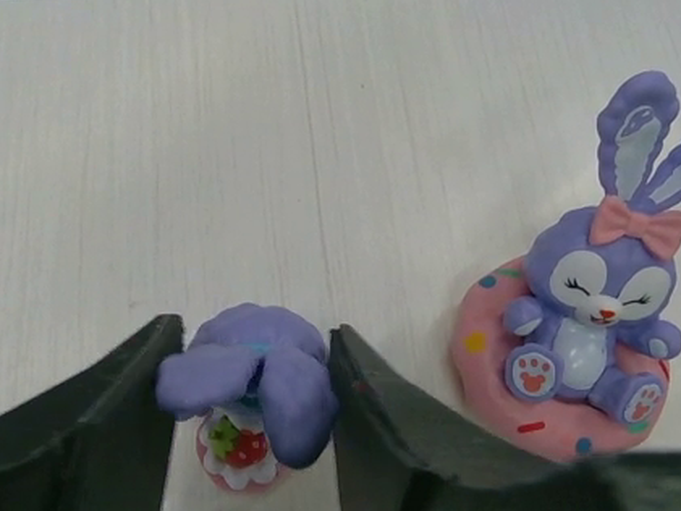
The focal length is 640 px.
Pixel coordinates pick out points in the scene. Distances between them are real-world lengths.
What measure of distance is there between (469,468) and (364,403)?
27 millimetres

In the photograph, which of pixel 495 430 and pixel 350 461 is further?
pixel 495 430

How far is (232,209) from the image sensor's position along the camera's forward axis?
21.3cm

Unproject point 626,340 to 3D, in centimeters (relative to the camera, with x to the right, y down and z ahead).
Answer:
(7.7, 2.3, 18.0)

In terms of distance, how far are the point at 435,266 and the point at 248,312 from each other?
91 millimetres

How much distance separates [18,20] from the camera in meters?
0.23

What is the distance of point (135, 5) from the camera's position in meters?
0.24

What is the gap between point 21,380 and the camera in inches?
7.32

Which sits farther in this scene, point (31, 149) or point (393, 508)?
point (31, 149)

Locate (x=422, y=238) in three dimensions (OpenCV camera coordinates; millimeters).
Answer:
(27, -6, 215)

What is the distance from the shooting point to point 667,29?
25.5 centimetres

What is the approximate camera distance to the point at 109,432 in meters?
0.08

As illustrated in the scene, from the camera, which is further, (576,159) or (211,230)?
(576,159)

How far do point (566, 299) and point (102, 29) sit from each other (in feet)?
0.62

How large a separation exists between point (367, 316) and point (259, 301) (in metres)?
0.04

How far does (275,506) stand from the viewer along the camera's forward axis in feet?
0.59

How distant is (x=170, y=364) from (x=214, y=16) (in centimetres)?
16.9

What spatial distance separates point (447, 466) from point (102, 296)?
0.15 meters

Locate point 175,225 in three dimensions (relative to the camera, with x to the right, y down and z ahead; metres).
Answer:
(-0.055, -0.010, 0.209)

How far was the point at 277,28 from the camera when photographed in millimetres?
240

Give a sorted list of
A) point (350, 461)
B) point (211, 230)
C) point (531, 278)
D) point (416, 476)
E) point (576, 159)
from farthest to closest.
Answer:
point (576, 159)
point (211, 230)
point (531, 278)
point (350, 461)
point (416, 476)

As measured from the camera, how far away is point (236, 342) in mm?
125

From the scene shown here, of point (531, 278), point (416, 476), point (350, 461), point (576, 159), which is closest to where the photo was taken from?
point (416, 476)
